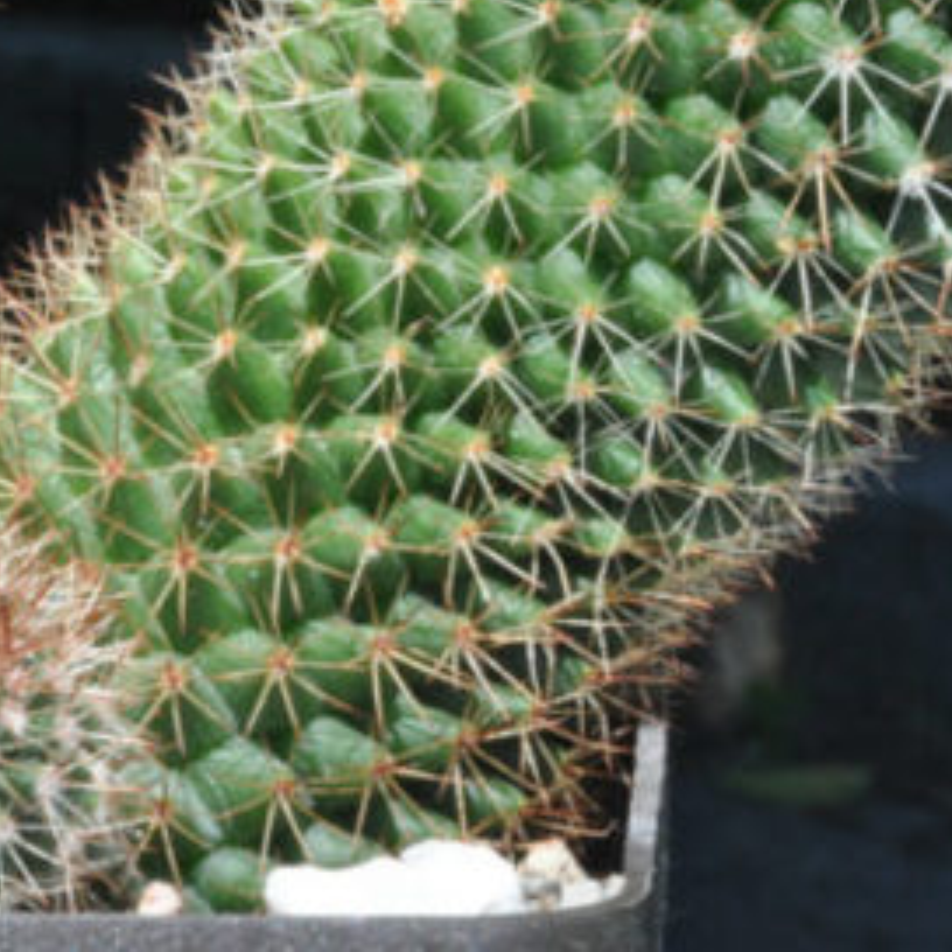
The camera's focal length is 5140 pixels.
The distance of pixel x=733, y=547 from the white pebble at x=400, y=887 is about 4 cm.
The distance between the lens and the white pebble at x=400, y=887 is 44 cm.
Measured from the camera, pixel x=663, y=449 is 43 cm away.
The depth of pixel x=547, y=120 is 43 cm.
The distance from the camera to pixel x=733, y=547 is 43 cm.
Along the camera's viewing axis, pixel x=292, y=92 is 44 cm out.
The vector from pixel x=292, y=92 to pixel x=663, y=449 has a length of 4 cm.
